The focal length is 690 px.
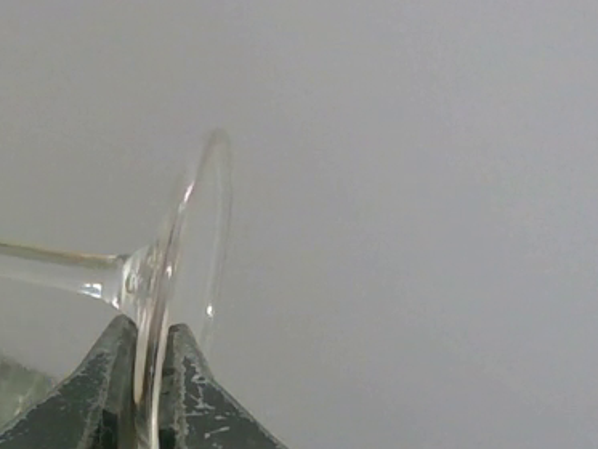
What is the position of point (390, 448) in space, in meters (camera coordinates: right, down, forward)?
(0.105, 0.265, 0.836)

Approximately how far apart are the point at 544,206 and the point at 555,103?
3.87 inches

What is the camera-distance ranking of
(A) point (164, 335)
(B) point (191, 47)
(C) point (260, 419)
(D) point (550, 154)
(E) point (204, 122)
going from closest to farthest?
(A) point (164, 335)
(B) point (191, 47)
(E) point (204, 122)
(D) point (550, 154)
(C) point (260, 419)

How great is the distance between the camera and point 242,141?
0.545 meters

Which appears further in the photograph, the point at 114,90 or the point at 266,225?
the point at 266,225

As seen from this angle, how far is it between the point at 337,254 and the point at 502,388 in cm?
27.4

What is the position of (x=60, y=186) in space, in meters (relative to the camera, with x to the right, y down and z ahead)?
(-0.200, -0.032, 0.557)

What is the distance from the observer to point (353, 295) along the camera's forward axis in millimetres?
665

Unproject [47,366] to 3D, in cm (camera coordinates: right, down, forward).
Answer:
(-26.8, 15.1, 70.1)

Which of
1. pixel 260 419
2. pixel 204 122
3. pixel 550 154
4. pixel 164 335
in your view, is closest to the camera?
pixel 164 335

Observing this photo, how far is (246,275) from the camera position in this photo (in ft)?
2.096

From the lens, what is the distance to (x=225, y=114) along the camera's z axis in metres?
0.528

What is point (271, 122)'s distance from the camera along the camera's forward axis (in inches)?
21.08

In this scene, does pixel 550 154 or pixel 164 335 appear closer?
pixel 164 335

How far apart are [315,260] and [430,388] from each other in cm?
23.2

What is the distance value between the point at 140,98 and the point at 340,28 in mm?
153

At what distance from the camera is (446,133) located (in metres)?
0.555

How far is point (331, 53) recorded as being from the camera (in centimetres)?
50.3

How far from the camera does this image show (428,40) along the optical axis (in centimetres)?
50.4

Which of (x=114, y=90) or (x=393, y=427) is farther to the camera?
(x=393, y=427)

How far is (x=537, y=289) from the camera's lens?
2.220 ft

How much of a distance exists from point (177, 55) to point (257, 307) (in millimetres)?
270

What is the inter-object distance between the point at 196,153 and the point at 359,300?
23.0cm
